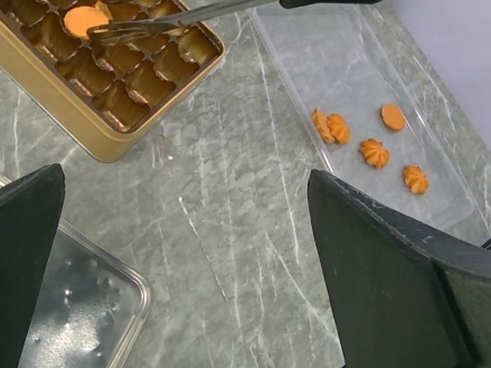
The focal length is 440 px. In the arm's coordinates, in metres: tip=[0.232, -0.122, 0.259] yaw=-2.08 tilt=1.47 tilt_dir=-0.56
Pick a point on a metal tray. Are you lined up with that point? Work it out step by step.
Metal tray: at (93, 302)
Where the gripper would land if lowered straight down: (53, 304)
Offset right in the picture ≈ 0.032 m
Offset up in the picture ≈ 0.005 m
Picture right, in the arm's axes = (cos(yaw), sin(yaw)) = (cos(-2.08), sin(-2.08)) = (-0.487, -0.873)
Picture up, in the arm's axes = (-sin(yaw), cos(yaw)) = (0.873, -0.487)
Move = offset right · picture right + offset up · picture up = 0.032 · (-0.487, -0.873) + 0.005 · (0.873, -0.487) = (-0.011, -0.030) m
New position = tip + move = (0.232, -0.122) + (-0.011, -0.030) = (0.221, -0.152) m
Distance to move = √((-0.011)² + (-0.030)²) = 0.032 m
Lined up (within 0.02 m)? 0.032 ≥ 0.02, so no
